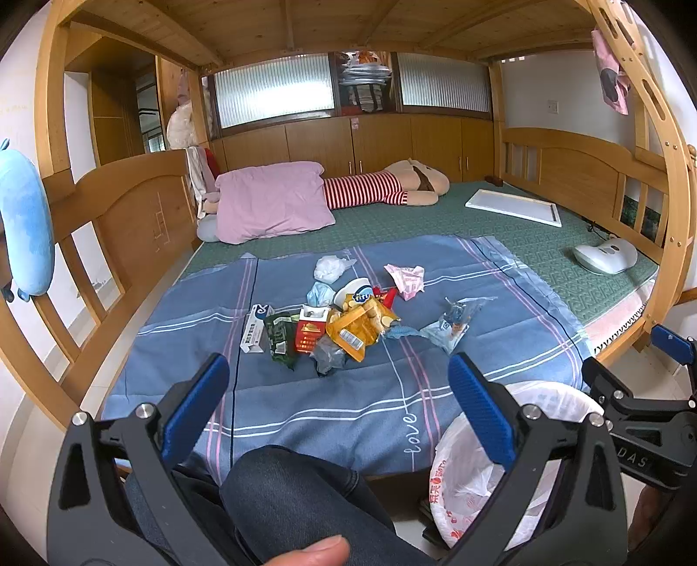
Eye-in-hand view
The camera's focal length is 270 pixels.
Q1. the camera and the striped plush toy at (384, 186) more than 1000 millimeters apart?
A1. yes

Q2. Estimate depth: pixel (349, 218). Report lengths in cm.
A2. Looks like 115.4 centimeters.

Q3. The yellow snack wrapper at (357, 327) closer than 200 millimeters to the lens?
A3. no

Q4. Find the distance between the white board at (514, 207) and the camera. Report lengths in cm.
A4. The camera is 112.5 centimeters from the white board at (514, 207).

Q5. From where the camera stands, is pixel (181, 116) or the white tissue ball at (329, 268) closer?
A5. The white tissue ball at (329, 268), by the look of it.

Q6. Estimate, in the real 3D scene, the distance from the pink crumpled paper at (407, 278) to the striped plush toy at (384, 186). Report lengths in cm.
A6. ~82.2 centimeters

